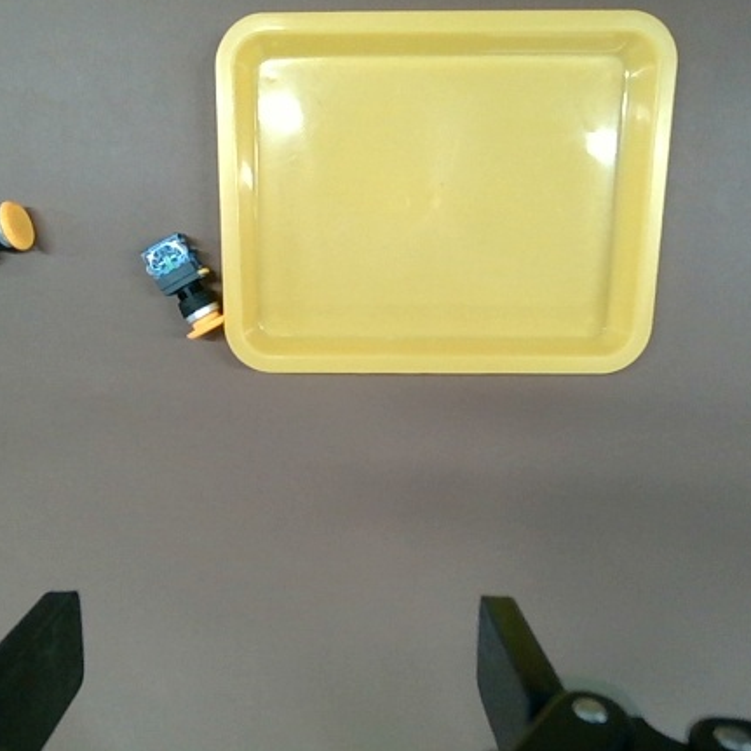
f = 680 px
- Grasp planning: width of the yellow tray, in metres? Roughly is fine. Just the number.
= 0.34
